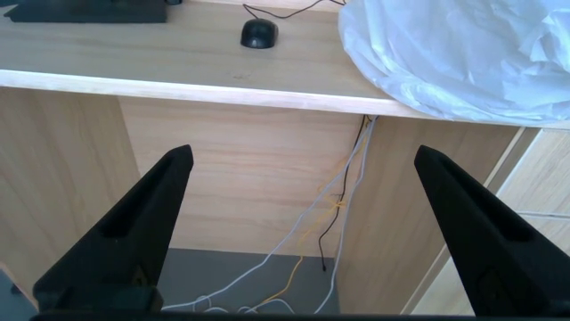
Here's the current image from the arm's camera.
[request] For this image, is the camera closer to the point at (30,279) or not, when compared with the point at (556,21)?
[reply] No
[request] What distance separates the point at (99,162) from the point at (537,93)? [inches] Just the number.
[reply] 32.5
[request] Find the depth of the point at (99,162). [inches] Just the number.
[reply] 28.6
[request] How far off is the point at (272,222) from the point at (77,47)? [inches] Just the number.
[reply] 31.6
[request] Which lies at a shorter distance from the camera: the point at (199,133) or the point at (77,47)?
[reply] point at (77,47)
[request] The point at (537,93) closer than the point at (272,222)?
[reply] Yes
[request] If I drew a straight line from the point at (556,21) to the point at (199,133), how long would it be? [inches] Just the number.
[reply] 30.4
